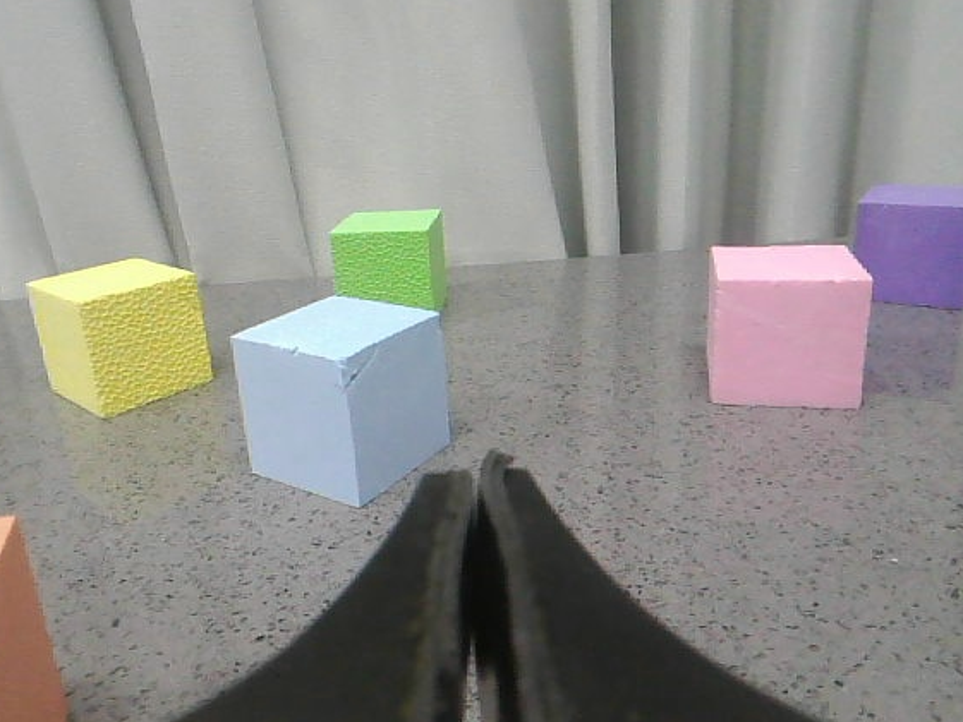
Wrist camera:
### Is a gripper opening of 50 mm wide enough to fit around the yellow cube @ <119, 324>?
no

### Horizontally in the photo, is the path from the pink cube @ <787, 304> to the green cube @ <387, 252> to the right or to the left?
left

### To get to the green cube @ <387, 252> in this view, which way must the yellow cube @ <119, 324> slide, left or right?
right

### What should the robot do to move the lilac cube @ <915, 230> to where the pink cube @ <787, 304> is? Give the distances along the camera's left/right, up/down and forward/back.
117 mm left / 46 mm down / 120 mm back

